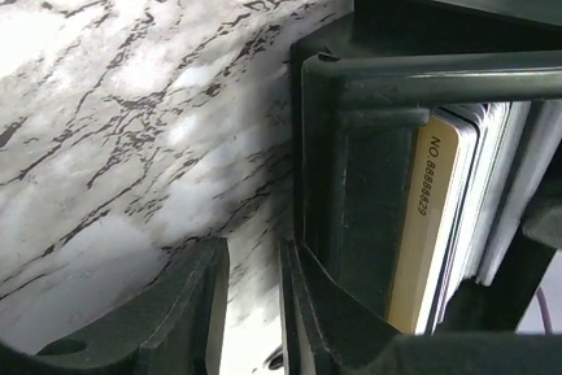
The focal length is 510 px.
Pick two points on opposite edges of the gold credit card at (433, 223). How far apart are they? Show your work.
Actual span ≈ 1.3 cm
Opposite edges: (405, 217), (450, 228)
Span in the image = sqrt((450 - 405)^2 + (228 - 217)^2) = 46 px
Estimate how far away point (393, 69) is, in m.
0.110
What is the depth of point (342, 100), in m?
0.112
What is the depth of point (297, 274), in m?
0.113
